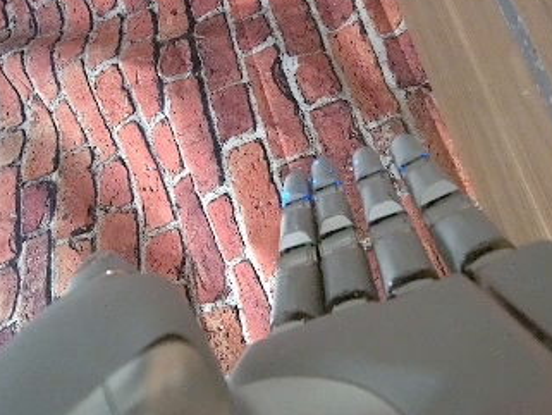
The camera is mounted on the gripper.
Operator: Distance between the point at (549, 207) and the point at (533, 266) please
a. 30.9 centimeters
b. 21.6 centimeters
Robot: a
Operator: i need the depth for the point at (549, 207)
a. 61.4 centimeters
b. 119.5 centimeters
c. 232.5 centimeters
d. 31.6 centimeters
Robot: d
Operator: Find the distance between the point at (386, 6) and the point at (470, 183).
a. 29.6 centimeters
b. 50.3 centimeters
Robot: a
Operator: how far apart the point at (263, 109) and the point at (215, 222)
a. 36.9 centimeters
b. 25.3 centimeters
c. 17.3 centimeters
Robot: c
